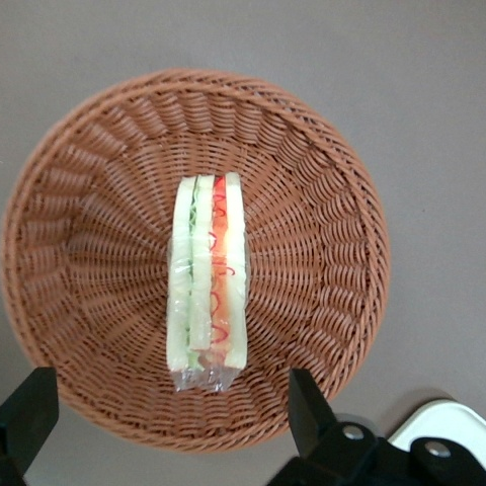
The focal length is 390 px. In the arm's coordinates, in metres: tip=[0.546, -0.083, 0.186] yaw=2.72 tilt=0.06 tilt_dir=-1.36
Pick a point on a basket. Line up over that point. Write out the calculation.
Basket: pixel (86, 228)
Where the gripper would land: (188, 322)
Gap right in the image ≈ -0.093 m
Gap up in the image ≈ 0.049 m
Image right, in the arm's axes = (cos(yaw), sin(yaw)) = (cos(2.72), sin(2.72)) = (-0.912, 0.409)
Image up, in the arm's axes = (-sin(yaw), cos(yaw)) = (-0.409, -0.912)
Move = gap right × image right + gap up × image up = -0.093 × (-0.912, 0.409) + 0.049 × (-0.409, -0.912) = (0.065, -0.083) m
Goal = tip + move = (0.546, -0.083) + (0.065, -0.083) = (0.611, -0.166) m
Distance to move = √(0.065² + (-0.083)²) = 0.105 m
Lined up before moving (within 0.02 m)? 0.105 ≥ 0.02, so no
